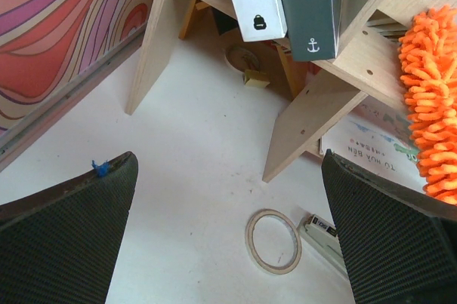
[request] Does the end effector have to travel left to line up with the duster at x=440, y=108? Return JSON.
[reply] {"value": false}
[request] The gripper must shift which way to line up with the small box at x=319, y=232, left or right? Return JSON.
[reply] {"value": "right"}
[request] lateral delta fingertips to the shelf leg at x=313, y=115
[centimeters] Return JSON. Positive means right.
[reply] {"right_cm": 12.3}
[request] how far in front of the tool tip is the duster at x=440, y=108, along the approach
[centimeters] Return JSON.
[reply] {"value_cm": 12.1}
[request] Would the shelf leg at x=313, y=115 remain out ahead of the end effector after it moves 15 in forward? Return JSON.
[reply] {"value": false}
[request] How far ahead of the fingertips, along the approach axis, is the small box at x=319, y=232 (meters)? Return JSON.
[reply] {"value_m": 0.077}
